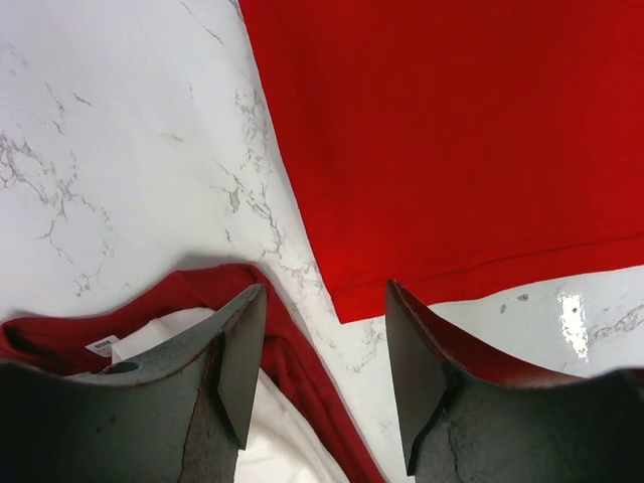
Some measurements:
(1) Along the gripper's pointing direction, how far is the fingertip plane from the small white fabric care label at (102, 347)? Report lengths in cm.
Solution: 2.4
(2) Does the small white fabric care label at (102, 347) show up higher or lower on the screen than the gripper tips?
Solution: lower
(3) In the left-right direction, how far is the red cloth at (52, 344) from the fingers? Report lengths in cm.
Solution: 17.9 to the left
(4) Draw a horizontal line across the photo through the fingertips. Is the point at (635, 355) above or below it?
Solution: below
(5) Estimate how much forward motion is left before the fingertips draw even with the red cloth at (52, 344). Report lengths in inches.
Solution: 1.2
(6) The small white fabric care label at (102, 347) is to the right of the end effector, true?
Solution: no
